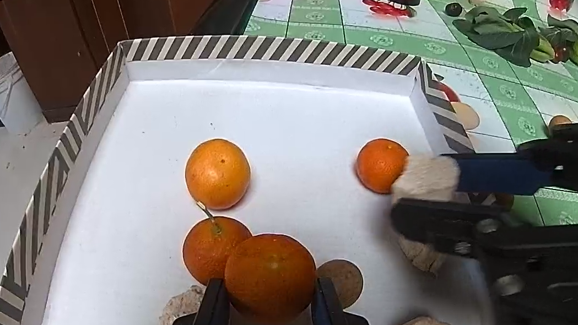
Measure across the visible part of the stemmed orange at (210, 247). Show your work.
Physical size ≈ 2.8 cm
Opposite edges: (196, 279), (225, 216)
Size in the image = √((225 − 196)² + (279 − 216)²) = 69 px
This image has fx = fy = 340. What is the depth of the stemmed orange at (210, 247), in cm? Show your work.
Distance = focal length × physical size ÷ size in the image = 340 × 2.8 ÷ 69 = 13.8 cm
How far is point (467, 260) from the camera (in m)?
0.16
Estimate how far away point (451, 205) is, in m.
0.11
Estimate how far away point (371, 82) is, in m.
0.23
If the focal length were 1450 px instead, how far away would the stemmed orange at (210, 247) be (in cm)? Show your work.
Distance = focal length × physical size ÷ size in the image = 1450 × 2.8 ÷ 69 = 58.8 cm
